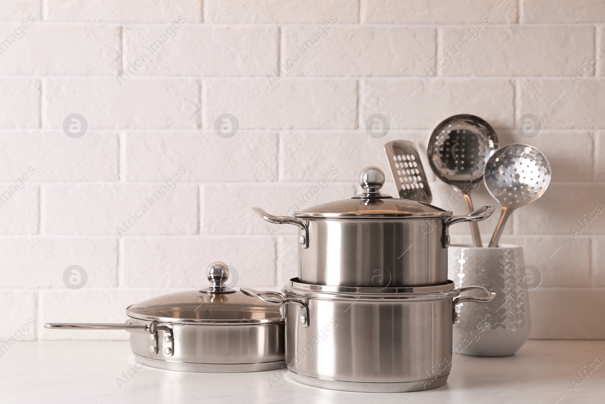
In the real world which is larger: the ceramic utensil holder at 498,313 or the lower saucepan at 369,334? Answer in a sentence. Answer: It'd be the lower saucepan.
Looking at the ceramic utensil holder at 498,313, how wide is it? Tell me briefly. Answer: Probably around 9.8 cm.
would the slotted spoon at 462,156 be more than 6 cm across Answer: Yes
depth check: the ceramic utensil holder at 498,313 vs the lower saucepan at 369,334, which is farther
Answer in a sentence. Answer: The farther one is the ceramic utensil holder.
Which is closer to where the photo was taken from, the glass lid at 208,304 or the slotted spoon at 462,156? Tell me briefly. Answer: Closer: the glass lid
